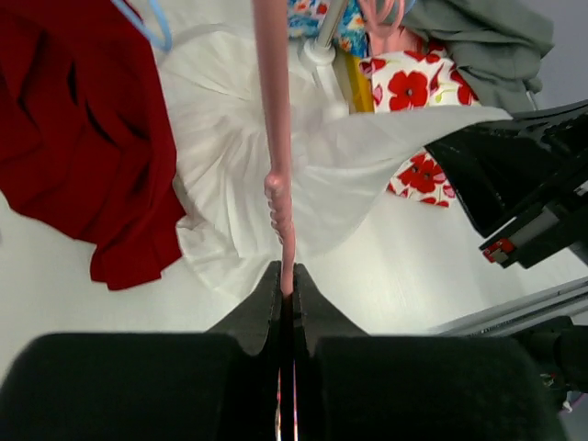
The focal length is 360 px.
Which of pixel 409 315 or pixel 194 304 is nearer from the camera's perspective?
pixel 194 304

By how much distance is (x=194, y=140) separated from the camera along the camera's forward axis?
0.54 meters

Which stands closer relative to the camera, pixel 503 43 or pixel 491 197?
pixel 491 197

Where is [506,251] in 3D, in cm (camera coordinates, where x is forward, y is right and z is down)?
(17.7, 10.6, 1.4)

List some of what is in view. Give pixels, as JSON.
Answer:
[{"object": "pink plastic hanger", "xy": [273, 92]}]

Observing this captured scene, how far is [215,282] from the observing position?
0.50 metres

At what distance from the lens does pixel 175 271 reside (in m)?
0.49

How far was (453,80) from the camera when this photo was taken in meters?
0.54

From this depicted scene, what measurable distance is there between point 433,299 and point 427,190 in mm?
179

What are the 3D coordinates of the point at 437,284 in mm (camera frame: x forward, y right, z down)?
(583, 232, 99)

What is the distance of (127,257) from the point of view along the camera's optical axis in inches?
17.85

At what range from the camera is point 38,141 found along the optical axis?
45.9cm

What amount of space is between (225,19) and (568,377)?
767mm

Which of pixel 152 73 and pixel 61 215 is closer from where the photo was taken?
pixel 152 73

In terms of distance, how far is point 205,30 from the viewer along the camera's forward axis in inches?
23.15

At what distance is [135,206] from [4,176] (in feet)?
0.56

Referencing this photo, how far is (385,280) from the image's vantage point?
560 millimetres

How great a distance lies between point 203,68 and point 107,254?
32.6cm
